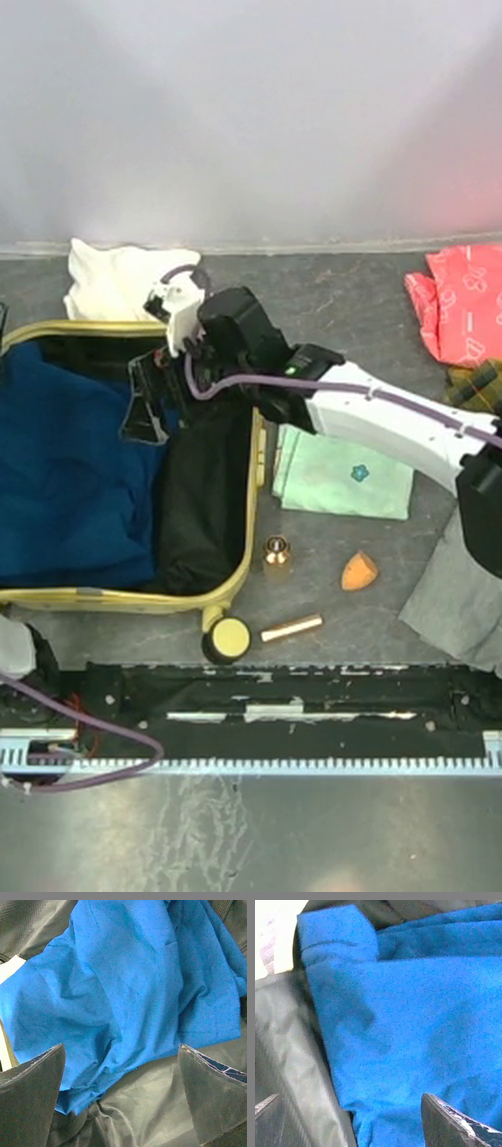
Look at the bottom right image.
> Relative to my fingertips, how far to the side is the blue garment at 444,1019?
8.0 centimeters right, approximately.
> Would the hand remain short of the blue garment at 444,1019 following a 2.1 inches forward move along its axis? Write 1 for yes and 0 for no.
1
